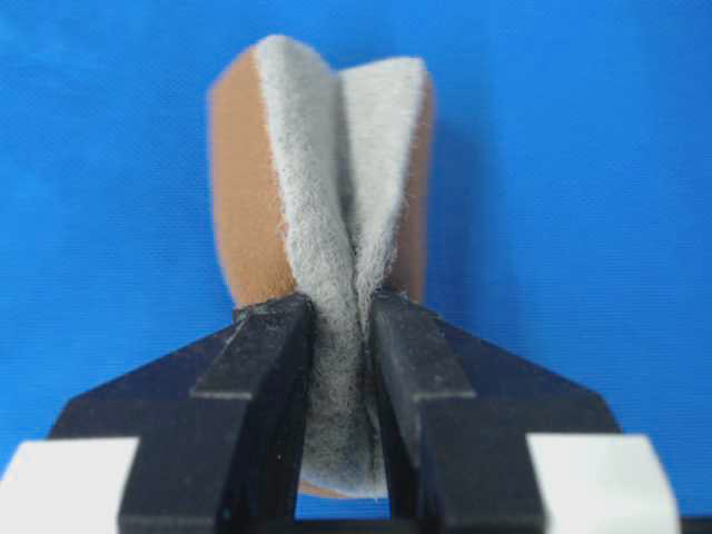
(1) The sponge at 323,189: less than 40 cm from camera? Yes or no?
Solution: yes
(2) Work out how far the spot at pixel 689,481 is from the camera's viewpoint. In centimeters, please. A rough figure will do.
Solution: Approximately 19 cm.
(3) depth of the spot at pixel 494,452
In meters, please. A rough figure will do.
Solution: I'd estimate 0.07 m.
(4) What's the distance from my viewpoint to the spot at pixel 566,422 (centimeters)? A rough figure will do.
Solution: It's about 8 cm away.
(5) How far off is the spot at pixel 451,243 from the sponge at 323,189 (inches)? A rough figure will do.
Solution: Looks like 2 in.
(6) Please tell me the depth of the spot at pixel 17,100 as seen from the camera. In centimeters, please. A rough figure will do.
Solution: Roughly 20 cm.
